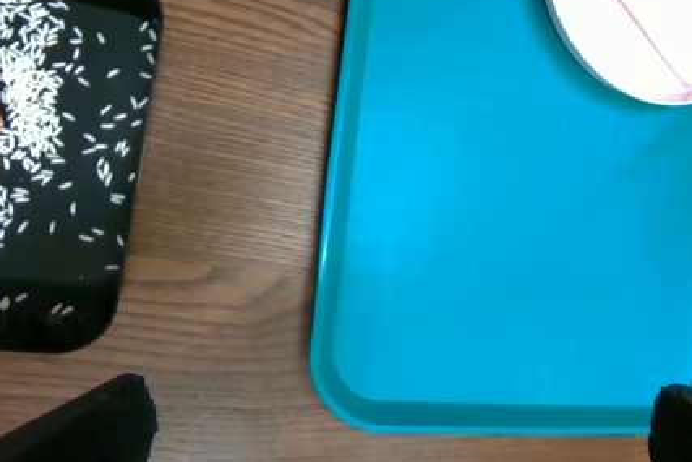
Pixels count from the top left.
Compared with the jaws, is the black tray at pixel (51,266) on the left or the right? left
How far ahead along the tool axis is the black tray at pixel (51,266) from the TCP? about 6.4in
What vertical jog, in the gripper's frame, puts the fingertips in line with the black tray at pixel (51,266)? 2.8in down
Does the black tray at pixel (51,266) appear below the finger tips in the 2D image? no
